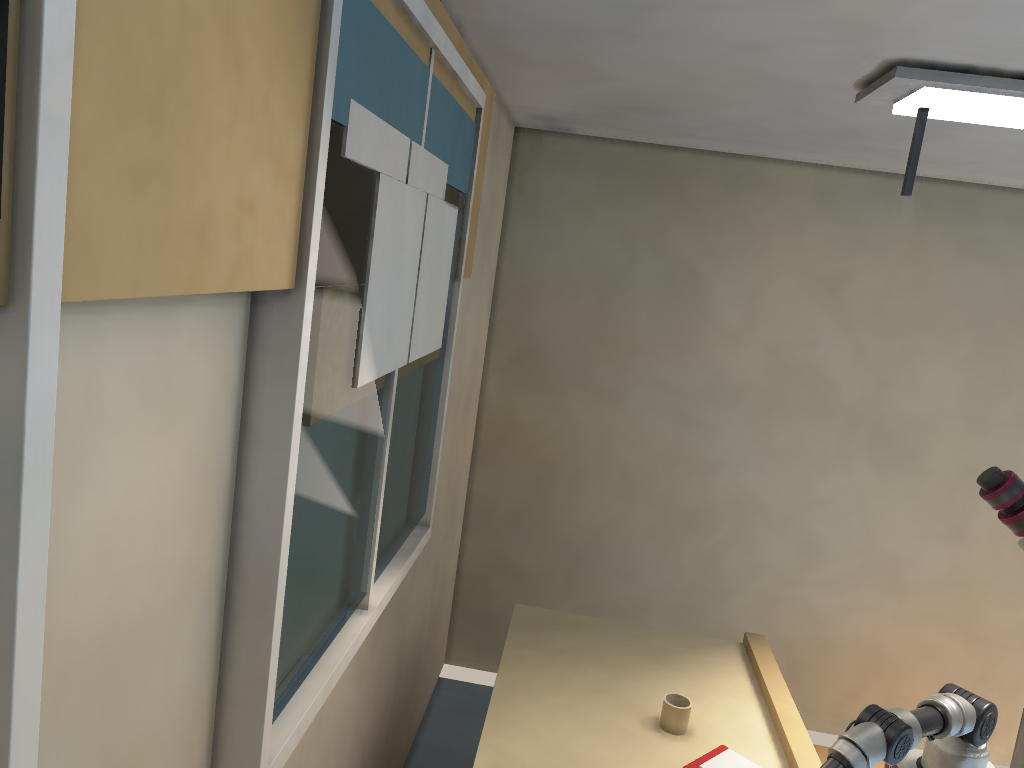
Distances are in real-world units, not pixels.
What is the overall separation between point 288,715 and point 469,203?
1.677 m

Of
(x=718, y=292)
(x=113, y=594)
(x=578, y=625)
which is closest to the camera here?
(x=113, y=594)

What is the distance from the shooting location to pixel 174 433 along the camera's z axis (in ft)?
3.715

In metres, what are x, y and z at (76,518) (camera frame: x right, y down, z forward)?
(-0.498, 0.154, 0.934)

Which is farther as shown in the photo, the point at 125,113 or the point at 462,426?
the point at 462,426

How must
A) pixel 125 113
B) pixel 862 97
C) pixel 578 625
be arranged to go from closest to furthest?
pixel 125 113 < pixel 862 97 < pixel 578 625

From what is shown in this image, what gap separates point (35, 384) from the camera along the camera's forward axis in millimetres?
694

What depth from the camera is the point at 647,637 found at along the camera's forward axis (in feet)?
10.804

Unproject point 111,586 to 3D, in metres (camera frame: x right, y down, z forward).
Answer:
(-0.505, 0.255, 1.030)

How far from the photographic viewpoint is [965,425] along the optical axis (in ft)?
13.657

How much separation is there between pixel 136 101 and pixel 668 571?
13.254 ft

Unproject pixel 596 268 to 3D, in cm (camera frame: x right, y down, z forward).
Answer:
(44.0, -60.2, 425.4)

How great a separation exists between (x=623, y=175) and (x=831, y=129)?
3.874 ft

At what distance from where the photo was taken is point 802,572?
171.53 inches

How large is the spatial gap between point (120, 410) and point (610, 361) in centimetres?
347.1

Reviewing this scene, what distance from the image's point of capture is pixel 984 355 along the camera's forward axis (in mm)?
4106

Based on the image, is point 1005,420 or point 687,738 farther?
point 1005,420

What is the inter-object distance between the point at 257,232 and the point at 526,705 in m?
2.024

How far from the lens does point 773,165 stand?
4090 mm

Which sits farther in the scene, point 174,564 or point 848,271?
point 848,271

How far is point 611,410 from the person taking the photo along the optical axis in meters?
4.348

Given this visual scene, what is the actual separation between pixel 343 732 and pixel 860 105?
2618mm

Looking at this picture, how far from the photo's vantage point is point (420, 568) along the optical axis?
3351 mm
